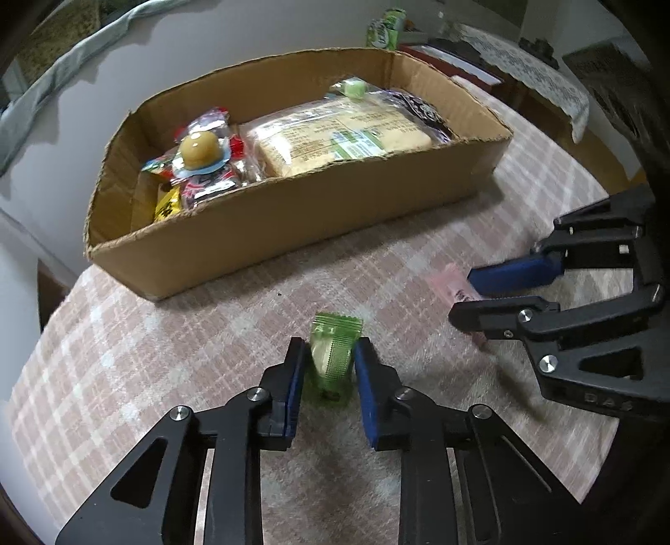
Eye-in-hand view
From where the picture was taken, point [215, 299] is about 5 in away.
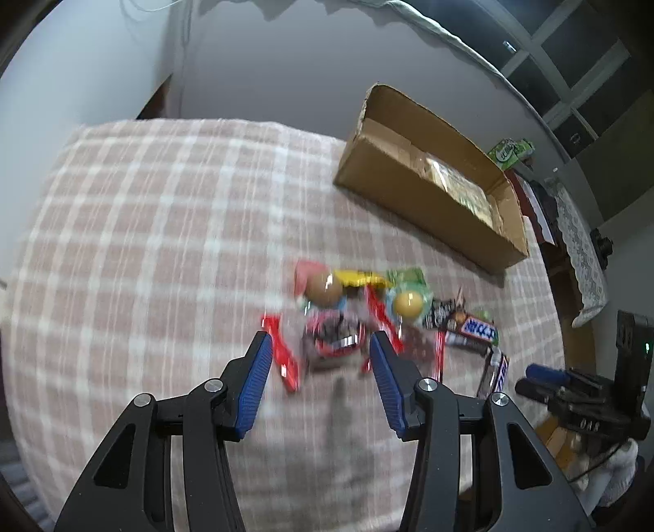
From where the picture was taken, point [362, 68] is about 19 in away.
